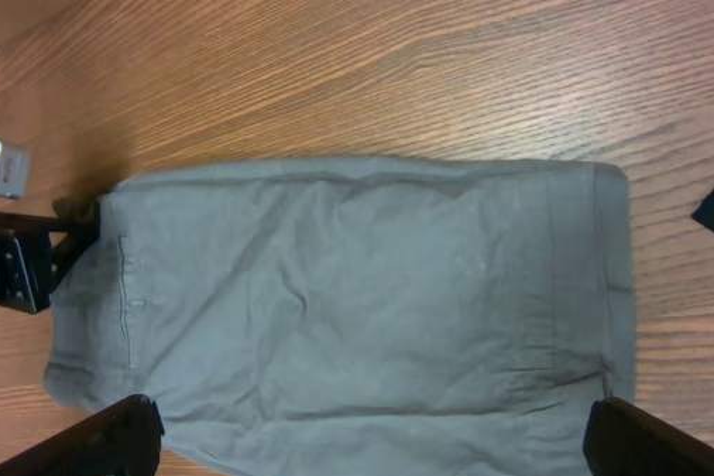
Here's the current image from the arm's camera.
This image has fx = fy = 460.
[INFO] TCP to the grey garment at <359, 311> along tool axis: 9 in
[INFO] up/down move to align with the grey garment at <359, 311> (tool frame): Down: 5 in
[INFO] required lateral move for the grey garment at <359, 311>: Left
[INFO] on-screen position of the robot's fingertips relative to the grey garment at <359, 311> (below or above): Below
